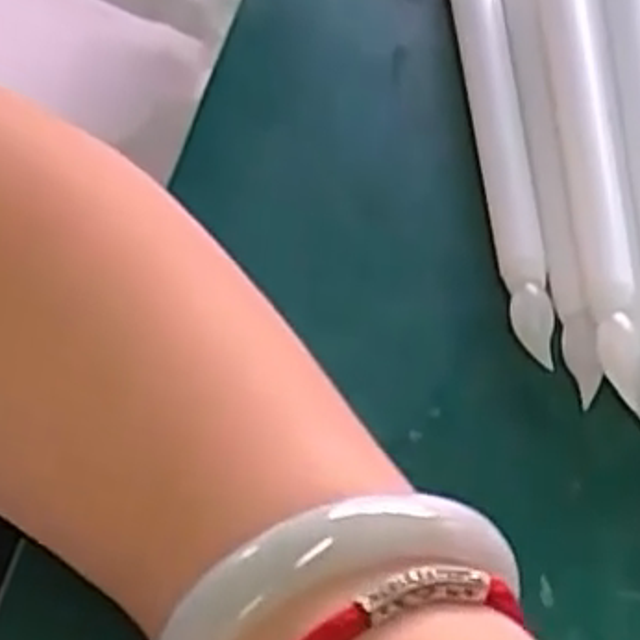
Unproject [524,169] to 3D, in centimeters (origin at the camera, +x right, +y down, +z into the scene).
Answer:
(5.7, -4.2, 32.4)

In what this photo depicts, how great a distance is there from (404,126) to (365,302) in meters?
0.066

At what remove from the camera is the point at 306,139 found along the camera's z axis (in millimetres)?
363

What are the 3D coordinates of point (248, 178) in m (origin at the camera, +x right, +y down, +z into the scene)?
(-0.021, -0.043, 0.356)

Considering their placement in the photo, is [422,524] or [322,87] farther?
[322,87]

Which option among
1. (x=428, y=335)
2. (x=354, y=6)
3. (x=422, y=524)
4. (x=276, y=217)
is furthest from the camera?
(x=354, y=6)

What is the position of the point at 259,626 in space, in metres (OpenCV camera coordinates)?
(-0.009, 0.047, 0.184)

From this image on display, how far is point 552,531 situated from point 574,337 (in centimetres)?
4.9

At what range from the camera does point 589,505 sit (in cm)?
26.7

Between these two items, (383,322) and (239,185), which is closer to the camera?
(383,322)

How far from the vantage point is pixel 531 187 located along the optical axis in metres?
0.322

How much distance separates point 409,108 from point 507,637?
0.213 meters

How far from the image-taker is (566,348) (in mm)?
286

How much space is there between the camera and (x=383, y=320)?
1.032 feet

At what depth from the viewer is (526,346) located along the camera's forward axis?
29.4cm

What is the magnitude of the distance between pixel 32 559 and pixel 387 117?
0.178 metres

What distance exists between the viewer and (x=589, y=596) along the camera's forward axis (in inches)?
9.97

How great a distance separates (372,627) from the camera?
17.5 cm

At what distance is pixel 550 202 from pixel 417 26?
0.099m

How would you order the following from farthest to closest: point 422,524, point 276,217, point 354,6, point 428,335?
point 354,6, point 276,217, point 428,335, point 422,524

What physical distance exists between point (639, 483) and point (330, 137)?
0.151m

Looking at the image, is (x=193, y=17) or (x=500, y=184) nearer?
(x=500, y=184)

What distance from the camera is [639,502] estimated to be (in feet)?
0.861
